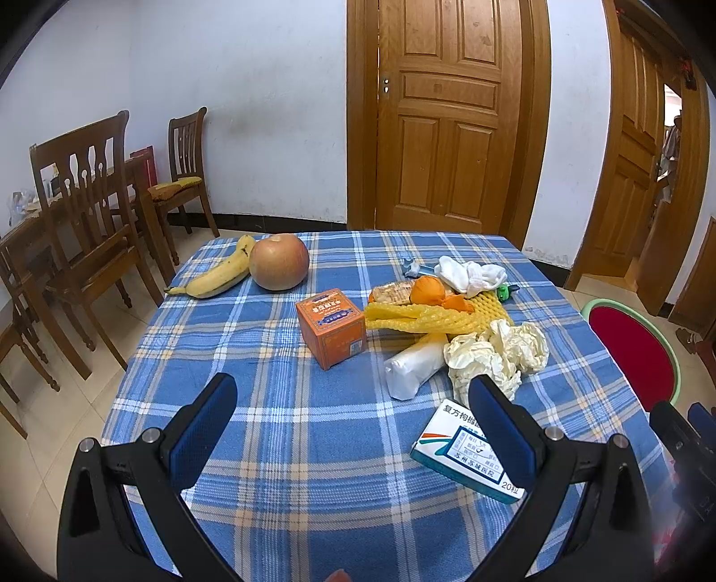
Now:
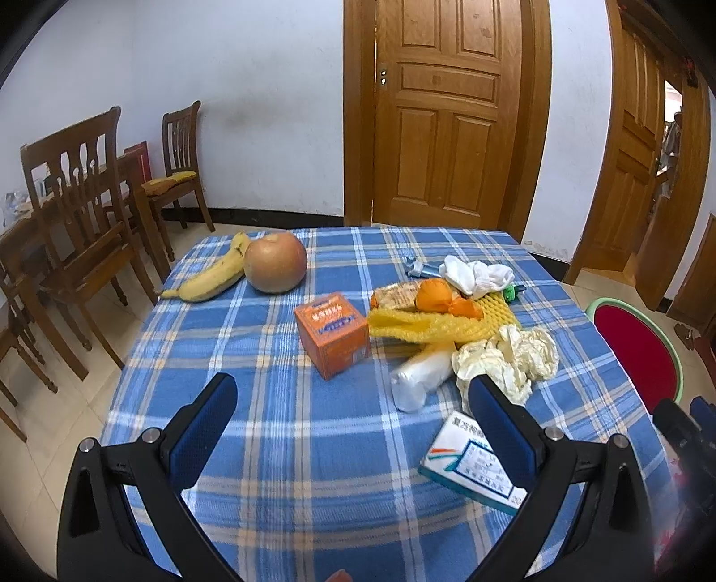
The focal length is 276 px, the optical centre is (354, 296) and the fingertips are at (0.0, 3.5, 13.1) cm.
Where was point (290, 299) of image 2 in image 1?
[292, 296]
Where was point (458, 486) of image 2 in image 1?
[449, 470]
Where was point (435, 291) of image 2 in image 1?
[428, 287]
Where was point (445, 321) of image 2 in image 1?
[435, 312]
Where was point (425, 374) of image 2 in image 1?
[418, 364]
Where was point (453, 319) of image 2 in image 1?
[443, 311]
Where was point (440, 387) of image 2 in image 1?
[432, 377]
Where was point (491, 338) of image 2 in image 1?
[483, 332]
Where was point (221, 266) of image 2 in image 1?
[227, 265]
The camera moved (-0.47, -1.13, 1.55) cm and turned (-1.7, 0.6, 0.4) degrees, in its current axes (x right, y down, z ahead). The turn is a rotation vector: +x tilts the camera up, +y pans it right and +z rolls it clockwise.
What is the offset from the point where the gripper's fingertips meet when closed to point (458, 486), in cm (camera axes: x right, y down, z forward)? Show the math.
In image 1: (449, 470)
Lens distortion: too large to triangulate
Depth by eye ≈ 13.7 cm
Right of the camera ≈ 6.6 cm
Down from the camera ≈ 12.2 cm
From the fingertips = (right, down, depth) - fingertips = (6.6, 12.2, 13.7) - (0.0, 3.5, 13.1) = (6.6, 8.7, 0.6) cm
Between the fingers? no
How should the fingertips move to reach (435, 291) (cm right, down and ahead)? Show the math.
In image 1: (428, 287)
Lens distortion: small
Without the rotation = (428, 287) rotated by (1.7, -0.6, -0.4) degrees = (425, 278)
Shift in y = 278 - 291 = -13 px
Pixels from centre = 278 - 296 = -18 px
Depth = (focal length × move down - pixels from centre × move ahead) / shift = (276 × (-1.13) - (-18) × 1.55) / (-13) = (-311.88 - (-27.9)) / (-13) = -283.98 / (-13) = 21.8 cm
Right of the camera = (x - centre x) × depth / focal length = (435 - 354) × 21.8 / 276 = 6.4 cm
Down from the camera = (y - centre y) × depth / focal length = (291 - 296) × 21.8 / 276 = -0.4 cm
From the fingertips = (right, down, depth) - fingertips = (6.4, -0.4, 21.8) - (0.0, 3.5, 13.1) = (6.4, -3.9, 8.7) cm
Between the fingers? no
